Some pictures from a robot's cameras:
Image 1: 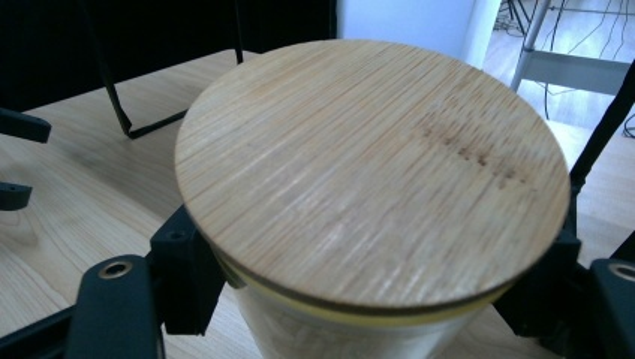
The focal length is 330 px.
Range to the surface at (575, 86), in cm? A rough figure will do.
153 cm
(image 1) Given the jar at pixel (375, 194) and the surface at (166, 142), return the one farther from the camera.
the surface at (166, 142)
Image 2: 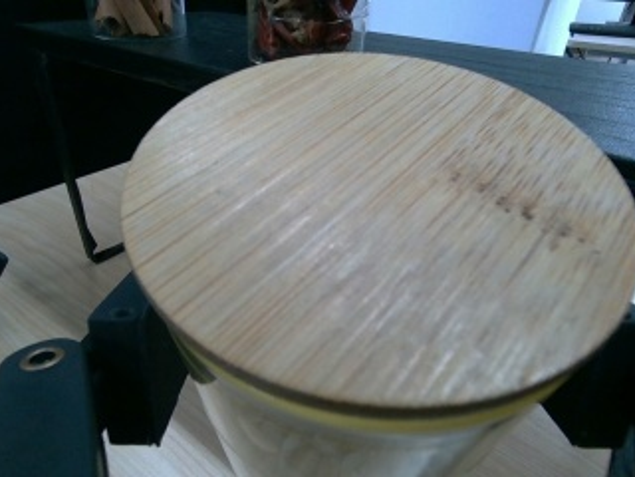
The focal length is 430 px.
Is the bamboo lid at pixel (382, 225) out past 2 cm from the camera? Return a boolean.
true
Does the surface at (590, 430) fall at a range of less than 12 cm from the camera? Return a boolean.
true
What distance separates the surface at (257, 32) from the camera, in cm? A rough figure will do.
22 cm
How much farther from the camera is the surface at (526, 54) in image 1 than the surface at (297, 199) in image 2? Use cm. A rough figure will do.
148 cm
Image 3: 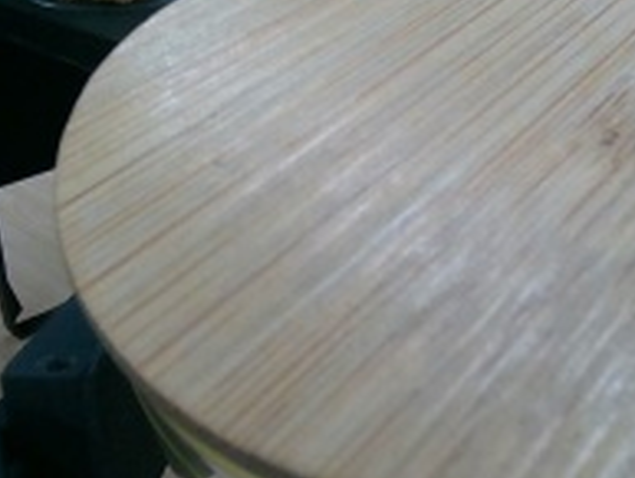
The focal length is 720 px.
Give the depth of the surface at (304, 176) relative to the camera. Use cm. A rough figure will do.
5 cm
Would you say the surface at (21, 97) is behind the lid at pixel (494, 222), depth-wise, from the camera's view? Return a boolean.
true
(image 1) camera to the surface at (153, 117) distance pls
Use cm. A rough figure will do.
45 cm
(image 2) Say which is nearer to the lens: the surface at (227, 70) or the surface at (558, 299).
the surface at (558, 299)
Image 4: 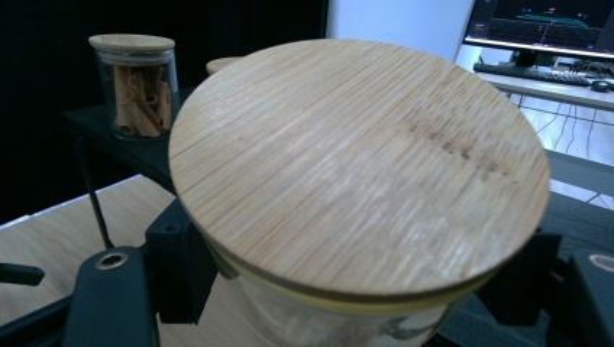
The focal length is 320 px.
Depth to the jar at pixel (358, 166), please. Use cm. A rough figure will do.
5 cm
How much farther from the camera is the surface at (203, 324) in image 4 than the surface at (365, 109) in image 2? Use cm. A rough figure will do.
30 cm
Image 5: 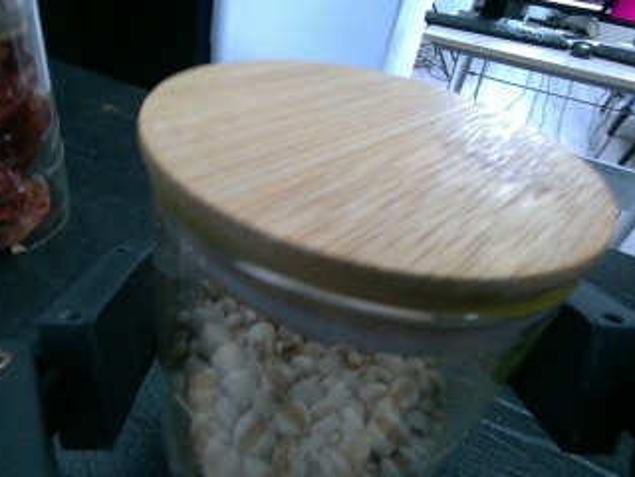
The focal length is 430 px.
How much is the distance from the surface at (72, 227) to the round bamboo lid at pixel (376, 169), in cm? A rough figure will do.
14 cm
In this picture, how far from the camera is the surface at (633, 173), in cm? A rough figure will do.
163 cm
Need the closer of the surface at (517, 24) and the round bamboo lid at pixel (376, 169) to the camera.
the round bamboo lid at pixel (376, 169)
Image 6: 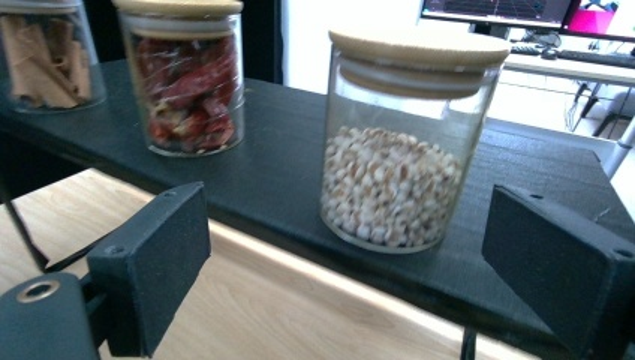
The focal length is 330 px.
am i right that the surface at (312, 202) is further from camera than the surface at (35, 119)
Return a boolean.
false
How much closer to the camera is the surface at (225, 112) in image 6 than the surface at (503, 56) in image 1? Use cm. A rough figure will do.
264 cm
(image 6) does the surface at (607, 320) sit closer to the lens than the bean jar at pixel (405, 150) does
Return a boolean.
true
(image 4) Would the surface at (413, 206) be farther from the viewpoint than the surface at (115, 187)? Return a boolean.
false
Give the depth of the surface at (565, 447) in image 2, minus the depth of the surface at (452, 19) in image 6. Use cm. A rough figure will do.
-123 cm
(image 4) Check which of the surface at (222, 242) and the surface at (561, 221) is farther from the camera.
the surface at (561, 221)
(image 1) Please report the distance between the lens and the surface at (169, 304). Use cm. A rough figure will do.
7 cm
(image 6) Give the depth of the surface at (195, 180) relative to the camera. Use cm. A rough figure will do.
18 cm
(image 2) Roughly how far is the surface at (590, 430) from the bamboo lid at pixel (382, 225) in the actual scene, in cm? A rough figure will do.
5 cm
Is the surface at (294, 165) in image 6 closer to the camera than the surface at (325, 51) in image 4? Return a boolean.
false
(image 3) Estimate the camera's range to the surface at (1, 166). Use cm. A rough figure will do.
140 cm
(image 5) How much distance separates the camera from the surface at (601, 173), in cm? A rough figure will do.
168 cm
